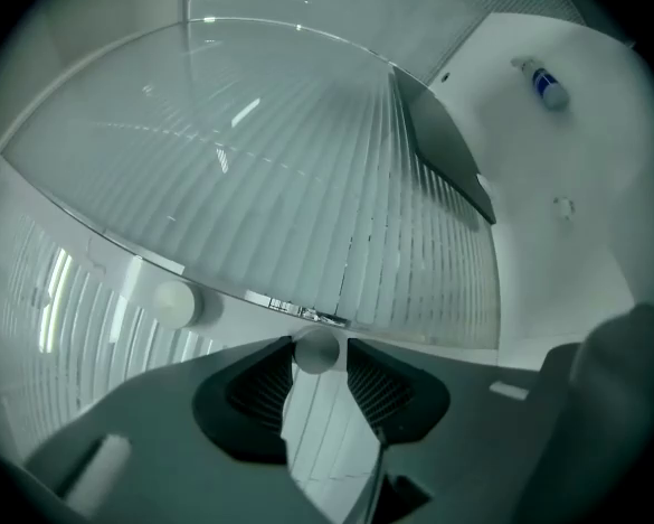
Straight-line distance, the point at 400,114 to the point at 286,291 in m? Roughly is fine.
0.47 m
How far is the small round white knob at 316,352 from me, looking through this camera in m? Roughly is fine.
0.11 m
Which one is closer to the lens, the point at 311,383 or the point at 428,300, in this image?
the point at 311,383
